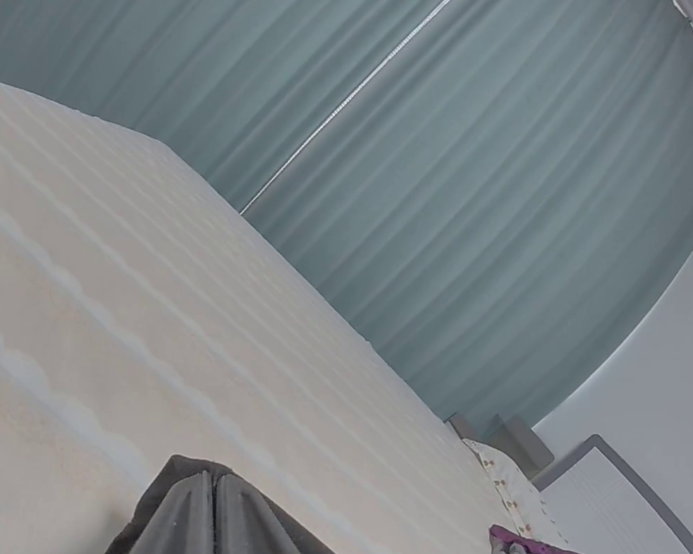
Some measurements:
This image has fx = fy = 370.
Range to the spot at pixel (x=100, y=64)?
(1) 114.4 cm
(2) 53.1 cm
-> 1
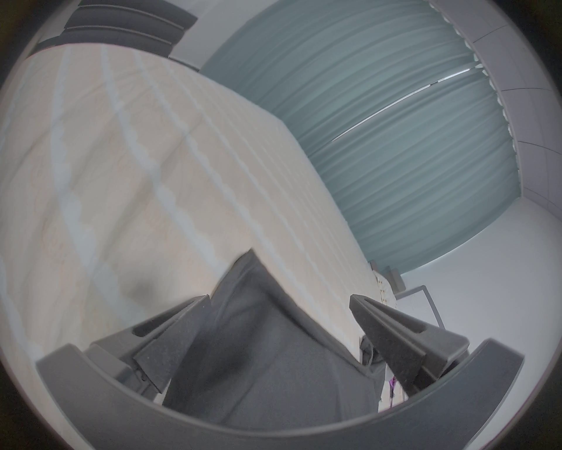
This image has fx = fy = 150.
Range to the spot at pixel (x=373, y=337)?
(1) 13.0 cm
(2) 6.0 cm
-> 2
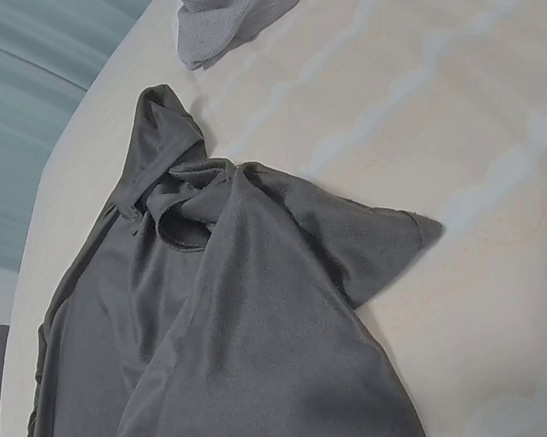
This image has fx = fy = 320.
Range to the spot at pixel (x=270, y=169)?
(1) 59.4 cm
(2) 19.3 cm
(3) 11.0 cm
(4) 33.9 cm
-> 2
